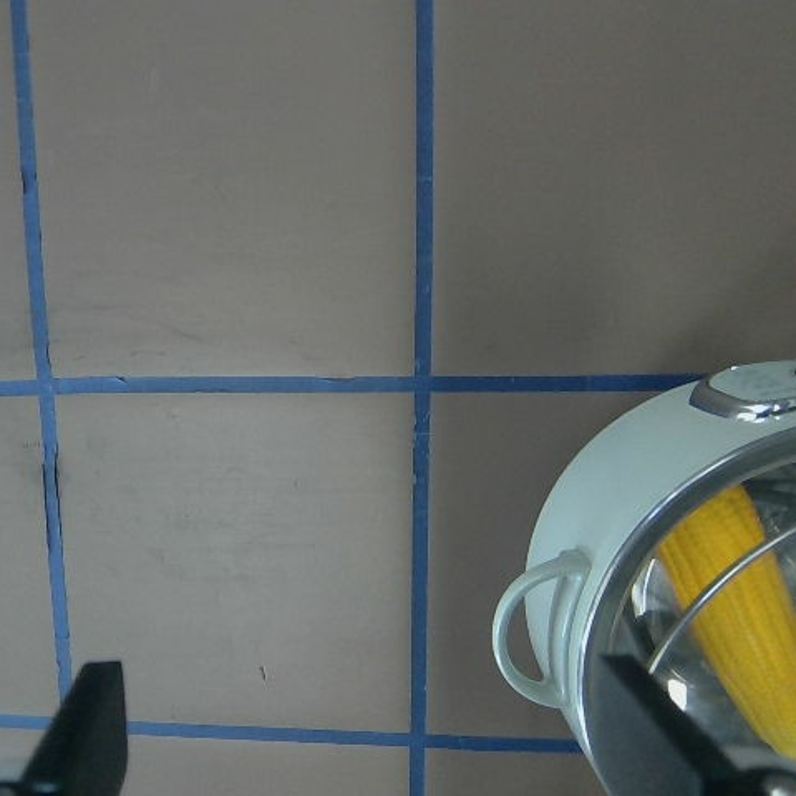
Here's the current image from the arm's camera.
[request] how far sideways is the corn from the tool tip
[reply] Roughly 21.0 centimetres right for the corn.
